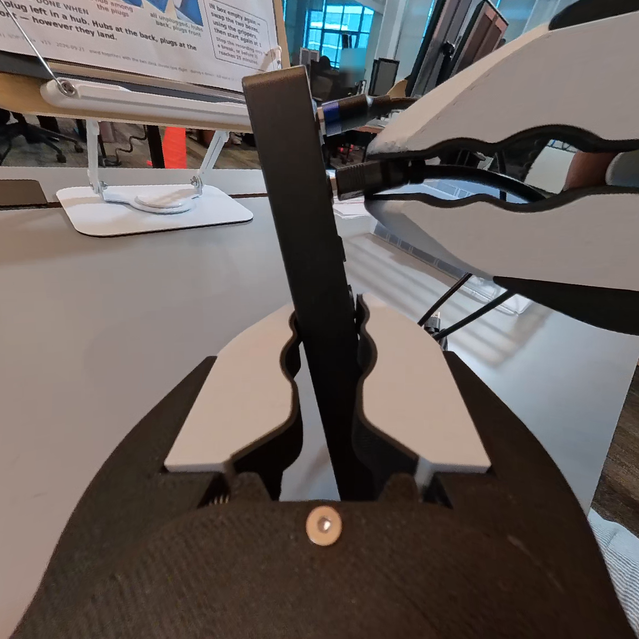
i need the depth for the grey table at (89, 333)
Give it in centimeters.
about 23.8 cm

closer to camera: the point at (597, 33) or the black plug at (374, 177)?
the point at (597, 33)

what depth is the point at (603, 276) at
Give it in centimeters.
about 8.6 cm

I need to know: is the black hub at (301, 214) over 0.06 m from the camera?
yes

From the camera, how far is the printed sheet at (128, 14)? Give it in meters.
about 0.283 m

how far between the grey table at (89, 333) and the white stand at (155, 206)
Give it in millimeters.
about 253 mm

